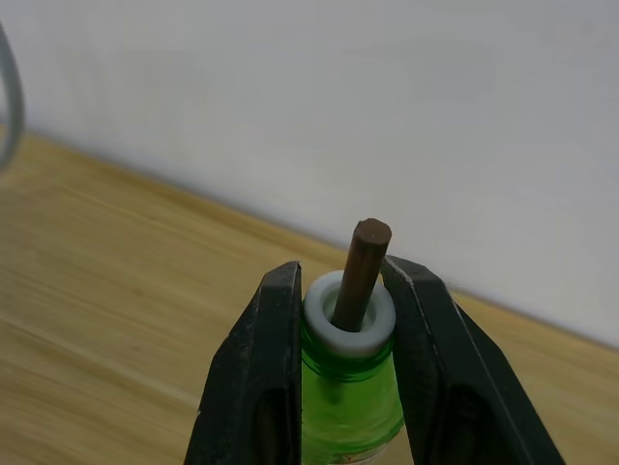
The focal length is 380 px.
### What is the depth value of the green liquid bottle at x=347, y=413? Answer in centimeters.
Around 9.2 centimeters

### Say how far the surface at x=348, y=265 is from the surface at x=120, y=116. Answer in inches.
Around 8.1 inches

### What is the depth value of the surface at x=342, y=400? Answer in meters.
Around 0.089 meters

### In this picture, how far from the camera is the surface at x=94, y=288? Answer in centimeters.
Around 18.8 centimeters

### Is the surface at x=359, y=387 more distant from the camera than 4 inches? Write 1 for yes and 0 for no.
0

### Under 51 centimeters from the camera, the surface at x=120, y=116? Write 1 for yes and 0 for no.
1

